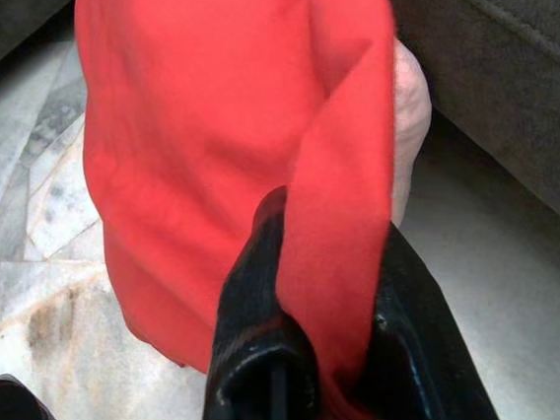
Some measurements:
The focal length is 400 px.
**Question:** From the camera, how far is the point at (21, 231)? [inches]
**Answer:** 28.9 inches.

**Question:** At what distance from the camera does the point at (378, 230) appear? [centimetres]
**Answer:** 5.9 centimetres.

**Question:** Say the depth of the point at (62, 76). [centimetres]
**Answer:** 85.3 centimetres.

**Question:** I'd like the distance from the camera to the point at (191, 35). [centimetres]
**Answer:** 12.8 centimetres.

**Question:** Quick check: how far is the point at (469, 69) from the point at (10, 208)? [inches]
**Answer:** 33.5 inches.

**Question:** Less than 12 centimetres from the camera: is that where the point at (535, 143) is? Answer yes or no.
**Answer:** No.

